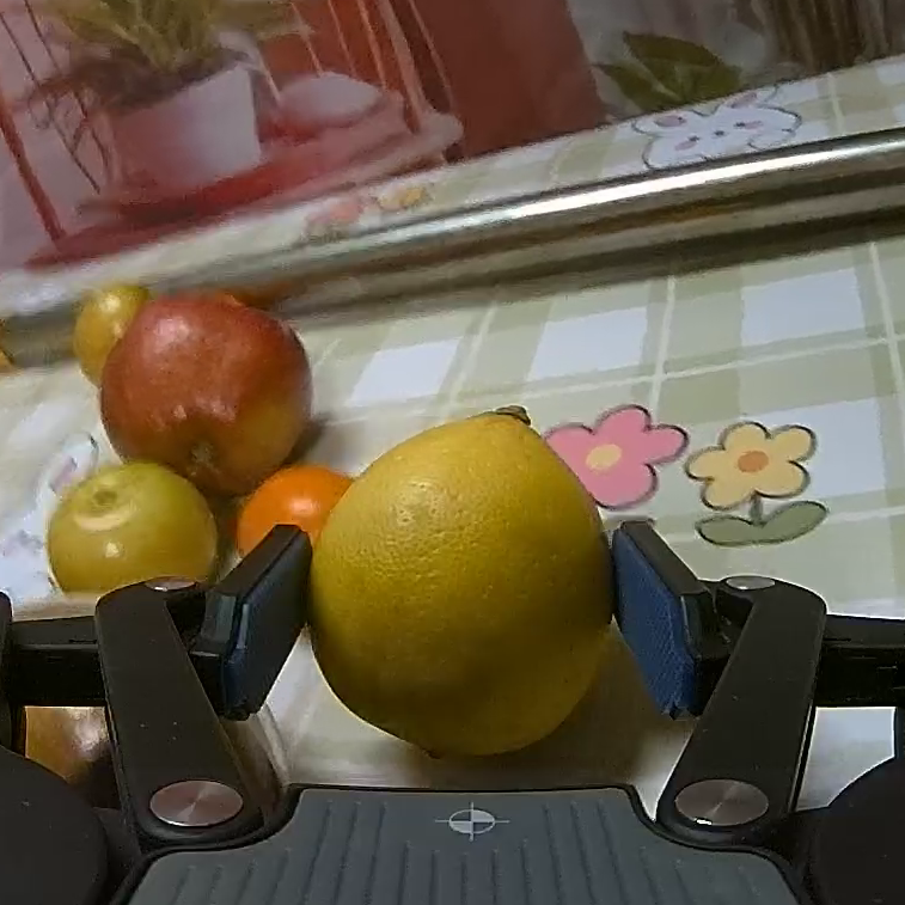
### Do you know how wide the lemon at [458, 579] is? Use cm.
4.6

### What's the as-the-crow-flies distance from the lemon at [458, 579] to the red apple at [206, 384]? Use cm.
14.7

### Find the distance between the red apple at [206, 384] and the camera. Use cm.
24.7

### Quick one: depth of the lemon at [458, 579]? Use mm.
121

